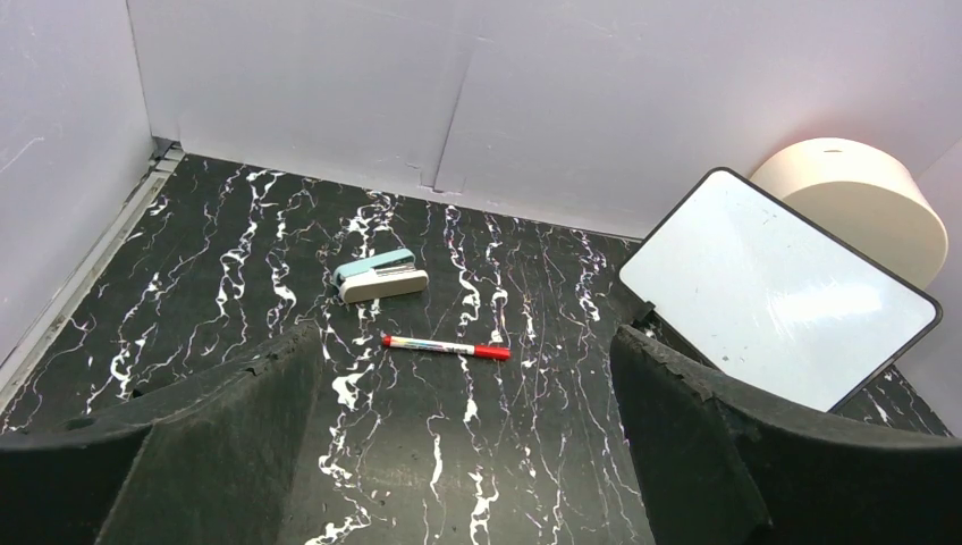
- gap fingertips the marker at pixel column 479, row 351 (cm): 40.3
